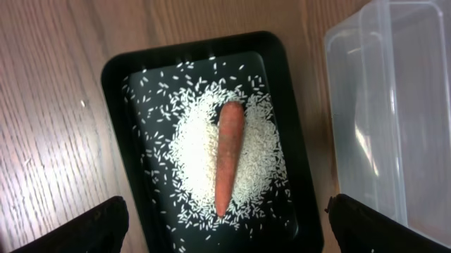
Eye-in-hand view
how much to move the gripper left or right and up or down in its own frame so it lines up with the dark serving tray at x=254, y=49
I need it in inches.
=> It's 1.3 inches to the right and 1.4 inches up in the gripper's frame.
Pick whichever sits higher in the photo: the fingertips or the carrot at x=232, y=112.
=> The carrot at x=232, y=112 is higher in the photo.
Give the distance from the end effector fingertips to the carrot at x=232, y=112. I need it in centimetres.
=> 16.1 centimetres from the fingertips.
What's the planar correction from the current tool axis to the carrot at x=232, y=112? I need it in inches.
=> The alignment correction needed for the carrot at x=232, y=112 in the tool frame is 0.3 inches to the right and 0.9 inches down.
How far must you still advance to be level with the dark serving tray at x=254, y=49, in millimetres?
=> 216 millimetres or so.
